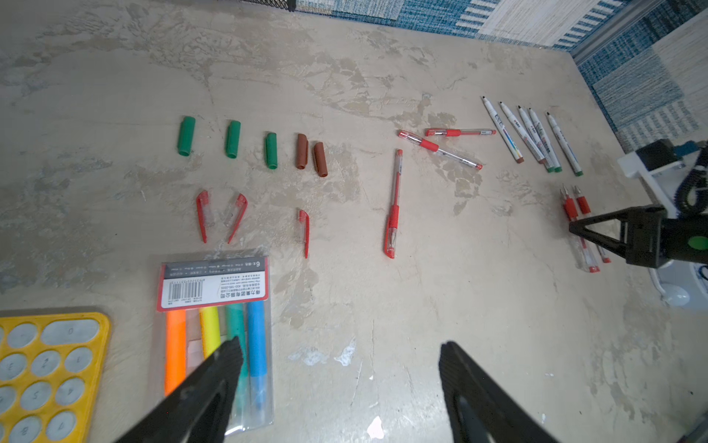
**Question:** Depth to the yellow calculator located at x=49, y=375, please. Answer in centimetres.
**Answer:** 18cm.

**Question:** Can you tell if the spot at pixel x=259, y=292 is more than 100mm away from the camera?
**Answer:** Yes.

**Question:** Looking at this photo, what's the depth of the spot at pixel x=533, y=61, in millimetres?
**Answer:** 560mm.

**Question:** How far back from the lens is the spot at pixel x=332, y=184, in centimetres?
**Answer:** 31cm.

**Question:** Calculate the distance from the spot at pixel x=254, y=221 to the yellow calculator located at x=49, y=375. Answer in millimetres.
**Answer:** 183mm.

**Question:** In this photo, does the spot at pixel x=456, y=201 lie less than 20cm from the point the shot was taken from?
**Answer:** No.

